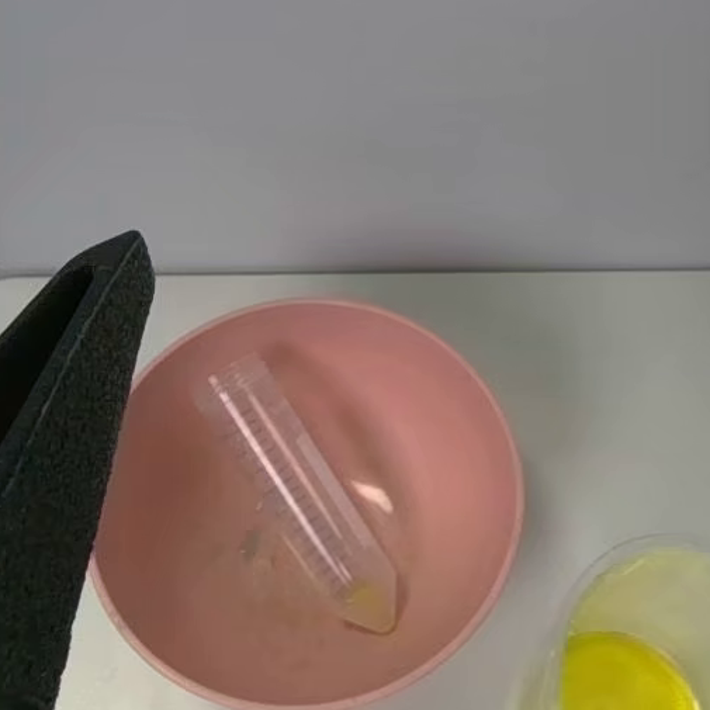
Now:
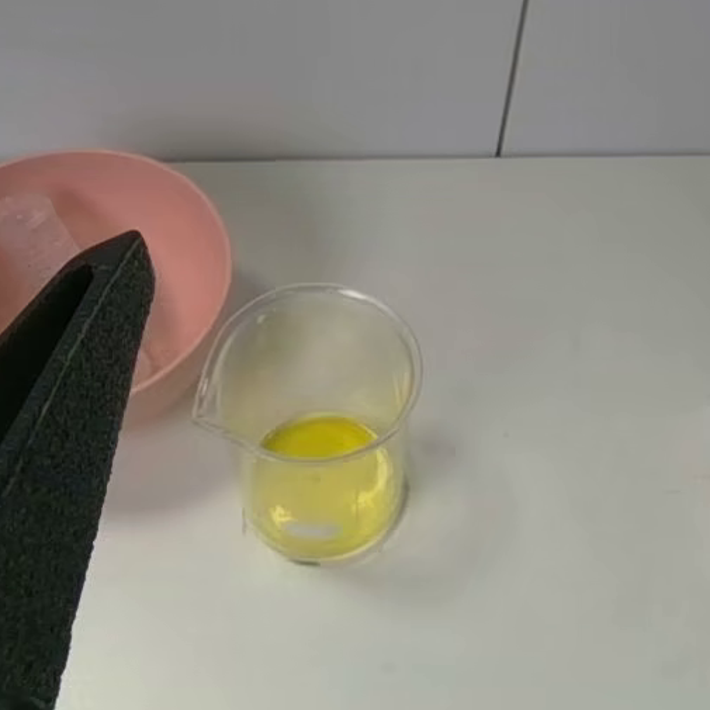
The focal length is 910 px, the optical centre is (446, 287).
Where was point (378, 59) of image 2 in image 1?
[651, 167]
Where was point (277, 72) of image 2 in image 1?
[525, 181]
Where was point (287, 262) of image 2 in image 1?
[525, 405]
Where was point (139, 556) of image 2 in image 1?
out of view
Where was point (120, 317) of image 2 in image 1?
on the gripper
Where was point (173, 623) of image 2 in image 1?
out of view
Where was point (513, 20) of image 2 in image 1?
out of view
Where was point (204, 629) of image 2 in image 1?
out of view
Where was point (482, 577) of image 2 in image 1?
out of view
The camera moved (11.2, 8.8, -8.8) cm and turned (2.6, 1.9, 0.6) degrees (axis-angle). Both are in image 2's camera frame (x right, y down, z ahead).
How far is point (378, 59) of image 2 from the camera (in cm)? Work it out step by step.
In image 1: (651, 167)
Lens distortion: small
With the camera's turn undone = (651, 167) rotated by (-2.6, -1.9, -0.6) degrees = (618, 208)
Parallax in x = 618 − 378 = 240 px
Pixels from centre = 618 − 446 = 172 px
Depth = (focal length × move right − pixels from centre × move ahead) / parallax = (910 × 11.2 − 172 × (-8.8)) / 240 = (10192 − (-1513.6)) / 240 = 11705.6 / 240 = 48.8 cm
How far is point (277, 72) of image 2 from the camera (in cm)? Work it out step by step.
In image 1: (525, 181)
Lens distortion: small
With the camera's turn undone = (525, 181) rotated by (-2.6, -1.9, -0.6) degrees = (494, 222)
Parallax in x = 494 − 277 = 217 px
Pixels from centre = 494 − 446 = 48 px
Depth = (focal length × move right − pixels from centre × move ahead) / parallax = (910 × 11.2 − 48 × (-8.8)) / 217 = (10192 − (-422.4)) / 217 = 10614.4 / 217 = 48.9 cm
